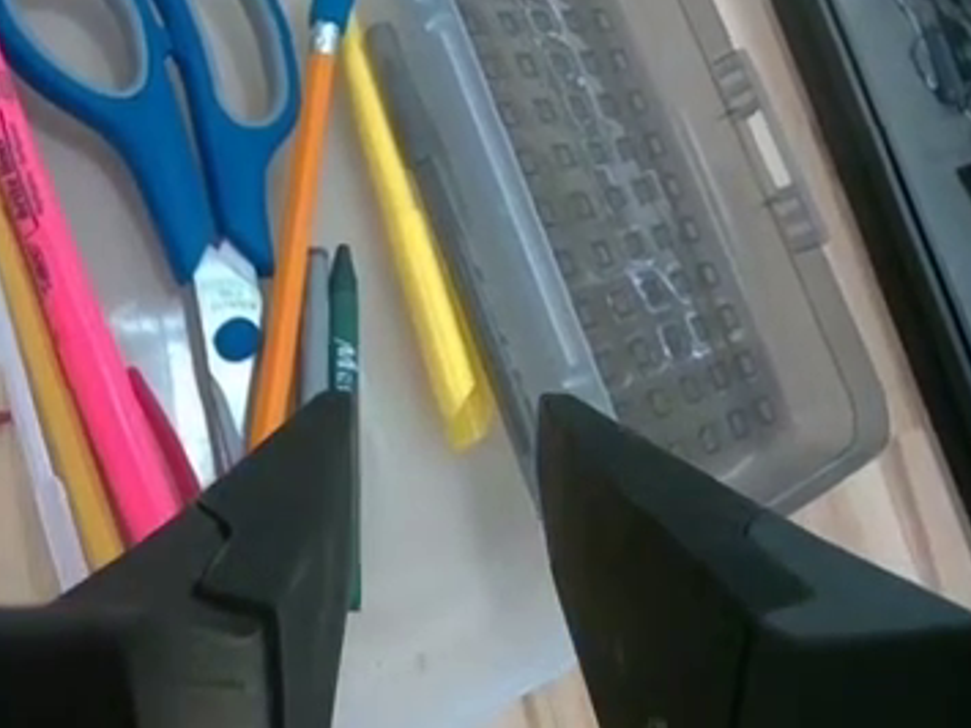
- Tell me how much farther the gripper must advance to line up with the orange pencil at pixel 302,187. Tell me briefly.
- That'd be 119 mm.
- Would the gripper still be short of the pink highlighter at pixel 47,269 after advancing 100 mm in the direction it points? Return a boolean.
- False
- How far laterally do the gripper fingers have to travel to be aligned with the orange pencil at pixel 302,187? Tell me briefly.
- I'd say 26 mm left.
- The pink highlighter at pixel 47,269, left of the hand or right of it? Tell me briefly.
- That's left.
